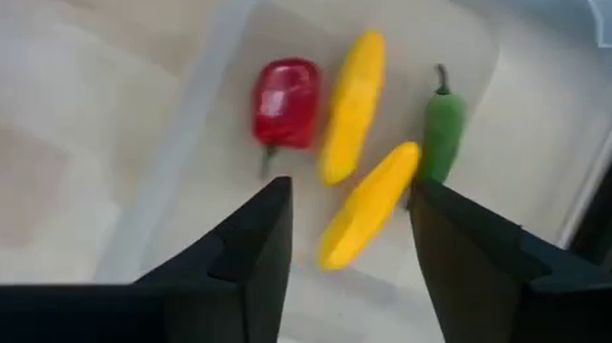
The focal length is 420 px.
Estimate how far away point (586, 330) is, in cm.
4.9
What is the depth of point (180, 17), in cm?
16.5
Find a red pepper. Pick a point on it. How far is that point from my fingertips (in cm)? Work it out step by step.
Where the fingertips would meet: pixel (362, 199), depth ≈ 10.9 cm
Red pepper: pixel (285, 93), depth ≈ 15.4 cm
Ahead = object depth − fingertip depth = 15.4 − 10.9 = 4.5 cm
Right of the fingertips ≈ -2.3 cm
Down from the fingertips ≈ -3.1 cm
Distance = √(ahead² + right² + down²) = √(4.5² + (-2.3)² + (-3.1)²) = 5.9 cm
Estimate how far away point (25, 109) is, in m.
0.156
